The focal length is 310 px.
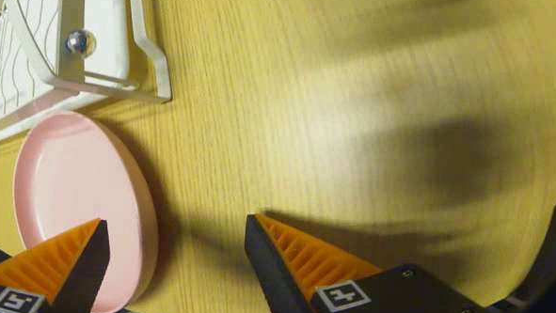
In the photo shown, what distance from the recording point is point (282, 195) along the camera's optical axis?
163mm

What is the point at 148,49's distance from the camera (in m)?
0.176

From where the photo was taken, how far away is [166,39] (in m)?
0.190

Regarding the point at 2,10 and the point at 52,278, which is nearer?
the point at 52,278

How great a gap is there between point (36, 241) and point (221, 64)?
0.839 feet

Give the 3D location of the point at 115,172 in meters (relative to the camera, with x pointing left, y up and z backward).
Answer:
(0.110, -0.016, -0.192)

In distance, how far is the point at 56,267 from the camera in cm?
8.3

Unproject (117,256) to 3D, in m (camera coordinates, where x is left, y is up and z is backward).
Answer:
(0.108, -0.089, -0.193)

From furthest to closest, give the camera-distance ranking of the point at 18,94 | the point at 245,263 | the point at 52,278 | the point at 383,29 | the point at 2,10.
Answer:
the point at 2,10 > the point at 18,94 > the point at 245,263 > the point at 383,29 > the point at 52,278

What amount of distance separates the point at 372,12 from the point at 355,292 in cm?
13.9

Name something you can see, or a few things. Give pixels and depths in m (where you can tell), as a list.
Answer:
- dish rack (55, 25)
- plate (79, 204): 0.209 m

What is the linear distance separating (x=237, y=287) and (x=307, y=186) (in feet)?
0.275

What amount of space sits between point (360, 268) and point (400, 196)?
0.048 m

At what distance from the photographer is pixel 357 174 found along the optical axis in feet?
0.482

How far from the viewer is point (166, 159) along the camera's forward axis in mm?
193

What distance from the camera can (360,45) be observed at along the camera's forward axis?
14.2cm

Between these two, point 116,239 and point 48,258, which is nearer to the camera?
point 48,258

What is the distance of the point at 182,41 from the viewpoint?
0.607ft
